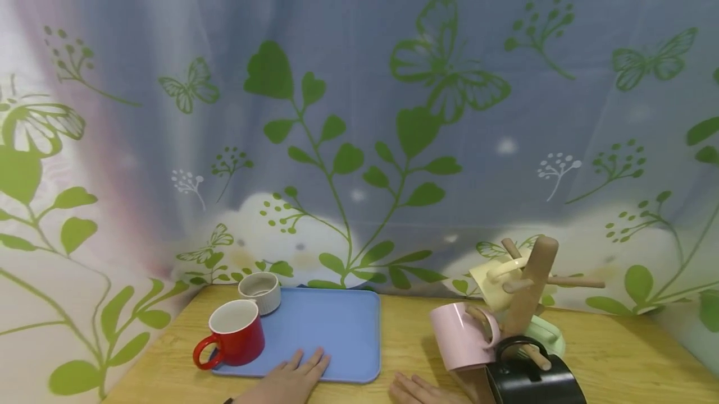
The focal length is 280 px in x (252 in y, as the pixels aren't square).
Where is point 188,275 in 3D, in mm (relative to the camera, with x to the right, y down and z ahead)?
(-384, 184, 636)

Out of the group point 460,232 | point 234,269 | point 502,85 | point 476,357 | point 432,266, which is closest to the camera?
point 502,85

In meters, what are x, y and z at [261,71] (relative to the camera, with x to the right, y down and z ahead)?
(-0.137, -0.203, 0.394)

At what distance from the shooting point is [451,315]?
0.475 meters

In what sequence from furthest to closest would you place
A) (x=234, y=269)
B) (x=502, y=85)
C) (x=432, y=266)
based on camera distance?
(x=234, y=269), (x=432, y=266), (x=502, y=85)

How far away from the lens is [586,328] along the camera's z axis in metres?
0.569

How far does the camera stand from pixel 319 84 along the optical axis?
40.4 centimetres

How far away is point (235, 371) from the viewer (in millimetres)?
472

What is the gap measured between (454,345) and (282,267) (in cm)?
37.9

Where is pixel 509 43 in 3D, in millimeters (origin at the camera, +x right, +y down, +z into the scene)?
(185, -219, 350)

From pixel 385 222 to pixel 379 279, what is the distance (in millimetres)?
186

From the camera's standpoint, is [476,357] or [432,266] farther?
[432,266]

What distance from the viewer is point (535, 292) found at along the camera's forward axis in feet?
1.198

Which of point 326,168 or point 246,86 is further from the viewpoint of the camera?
point 326,168

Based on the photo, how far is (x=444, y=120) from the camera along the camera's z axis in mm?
407

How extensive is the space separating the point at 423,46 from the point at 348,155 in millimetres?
194

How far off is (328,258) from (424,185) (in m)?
0.270

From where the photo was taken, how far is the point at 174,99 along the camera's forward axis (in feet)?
1.294

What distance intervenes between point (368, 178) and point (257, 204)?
22.3 cm

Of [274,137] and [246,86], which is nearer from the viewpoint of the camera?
[246,86]

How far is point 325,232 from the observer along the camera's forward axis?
1.800 feet

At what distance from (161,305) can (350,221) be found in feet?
1.349

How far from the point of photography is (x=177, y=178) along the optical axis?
0.456 m
